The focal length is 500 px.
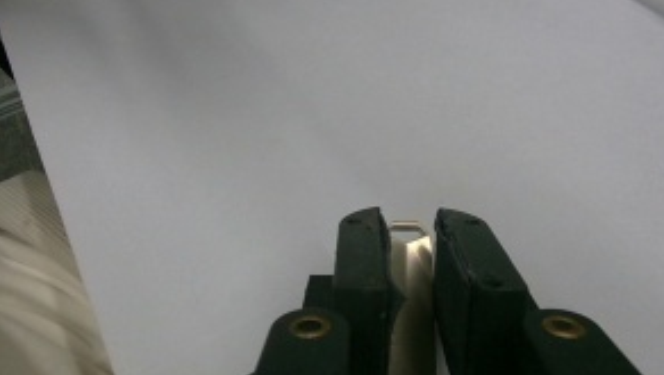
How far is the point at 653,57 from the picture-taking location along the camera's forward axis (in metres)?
0.153

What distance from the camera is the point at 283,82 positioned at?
0.166 metres

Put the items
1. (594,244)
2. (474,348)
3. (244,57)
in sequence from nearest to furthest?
1. (474,348)
2. (594,244)
3. (244,57)

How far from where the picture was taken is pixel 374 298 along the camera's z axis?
0.071m

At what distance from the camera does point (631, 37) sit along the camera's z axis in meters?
0.160

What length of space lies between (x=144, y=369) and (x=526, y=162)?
111 millimetres

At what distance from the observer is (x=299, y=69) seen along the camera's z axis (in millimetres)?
169

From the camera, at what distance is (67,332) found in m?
0.214

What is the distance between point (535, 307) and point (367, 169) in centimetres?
7.4

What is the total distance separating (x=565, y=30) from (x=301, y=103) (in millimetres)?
92

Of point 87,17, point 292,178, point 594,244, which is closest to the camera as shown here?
point 594,244

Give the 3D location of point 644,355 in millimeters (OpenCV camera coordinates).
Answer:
(68, 36, 100)

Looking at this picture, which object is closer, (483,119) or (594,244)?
(594,244)

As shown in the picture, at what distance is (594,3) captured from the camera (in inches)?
6.75

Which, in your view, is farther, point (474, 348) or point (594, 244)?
point (594, 244)

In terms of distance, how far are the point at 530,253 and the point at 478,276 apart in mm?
54

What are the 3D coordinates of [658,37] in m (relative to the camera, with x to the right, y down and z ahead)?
(0.108, -0.050, 0.158)

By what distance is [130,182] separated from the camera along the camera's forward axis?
14.9cm

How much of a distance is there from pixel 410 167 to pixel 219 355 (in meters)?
0.070

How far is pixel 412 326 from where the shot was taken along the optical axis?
8.9 centimetres

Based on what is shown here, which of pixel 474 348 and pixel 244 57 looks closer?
pixel 474 348

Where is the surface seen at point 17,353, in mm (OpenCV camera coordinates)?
(-114, 61, 183)

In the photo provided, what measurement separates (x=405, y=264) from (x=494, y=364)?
1.13 inches
